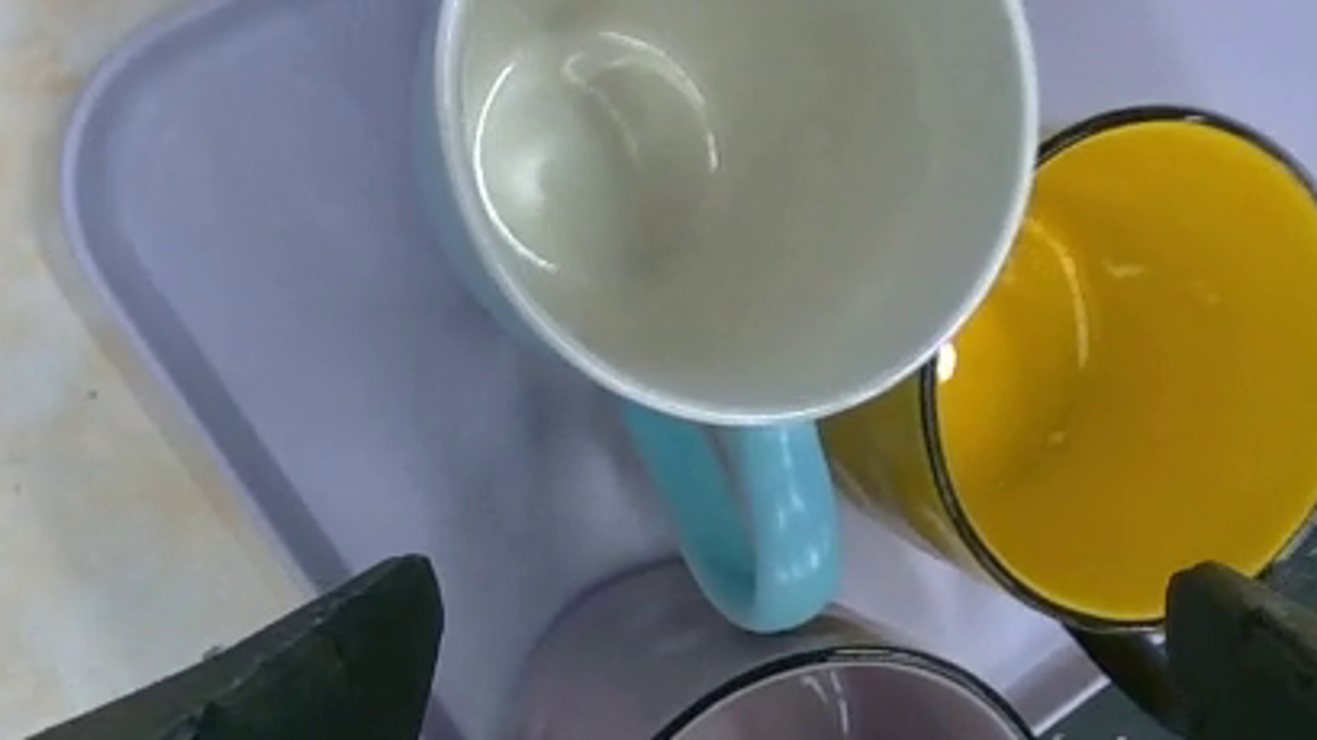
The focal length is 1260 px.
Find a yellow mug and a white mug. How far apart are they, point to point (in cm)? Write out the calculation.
Yellow mug: at (1141, 413), depth ≈ 26.8 cm
White mug: at (732, 78), depth ≈ 23.8 cm
Gap in the image plane ≈ 10.6 cm
Depth gap = 26.8 - 23.8 = 3.0 cm
Distance = sqrt(gap in the image plane^2 + depth gap^2) = sqrt(10.6^2 + 3.0^2) = 11.0 cm
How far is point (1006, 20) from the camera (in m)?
0.171
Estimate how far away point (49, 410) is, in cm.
22.9
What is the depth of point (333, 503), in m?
0.246
